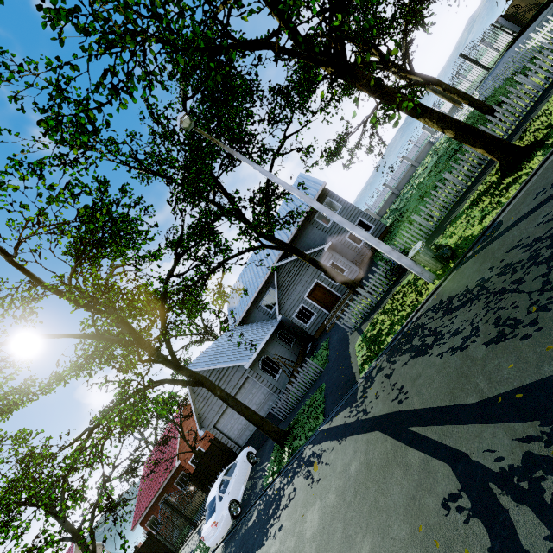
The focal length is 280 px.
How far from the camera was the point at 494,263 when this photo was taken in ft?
21.4

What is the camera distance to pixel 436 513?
13.1 ft

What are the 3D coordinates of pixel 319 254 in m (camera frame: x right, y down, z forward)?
(3.11, -1.60, 20.12)

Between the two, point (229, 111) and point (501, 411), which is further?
point (229, 111)

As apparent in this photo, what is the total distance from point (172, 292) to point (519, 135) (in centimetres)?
1604

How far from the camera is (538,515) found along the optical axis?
2934mm

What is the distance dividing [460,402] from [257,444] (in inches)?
593

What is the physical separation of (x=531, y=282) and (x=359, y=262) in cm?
1725

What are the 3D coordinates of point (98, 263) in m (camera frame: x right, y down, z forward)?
(-7.08, -0.50, 10.97)

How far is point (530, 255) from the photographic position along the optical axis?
553cm

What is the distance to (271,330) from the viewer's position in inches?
874

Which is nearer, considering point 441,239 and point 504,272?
point 504,272

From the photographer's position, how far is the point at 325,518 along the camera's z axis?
6363mm

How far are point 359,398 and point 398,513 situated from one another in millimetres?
4089

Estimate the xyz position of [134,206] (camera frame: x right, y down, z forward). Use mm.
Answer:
(-7125, -3486, 13859)

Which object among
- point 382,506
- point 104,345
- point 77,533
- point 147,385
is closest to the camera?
point 382,506

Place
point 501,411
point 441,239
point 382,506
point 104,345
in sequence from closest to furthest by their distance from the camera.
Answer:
point 501,411 → point 382,506 → point 441,239 → point 104,345

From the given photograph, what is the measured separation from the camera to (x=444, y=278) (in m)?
8.39

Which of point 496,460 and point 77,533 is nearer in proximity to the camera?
point 496,460

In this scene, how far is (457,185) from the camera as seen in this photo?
39.5ft

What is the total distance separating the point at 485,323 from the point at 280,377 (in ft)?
47.9

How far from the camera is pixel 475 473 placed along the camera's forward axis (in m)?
3.82

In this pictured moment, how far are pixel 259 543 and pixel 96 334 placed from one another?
33.2 ft
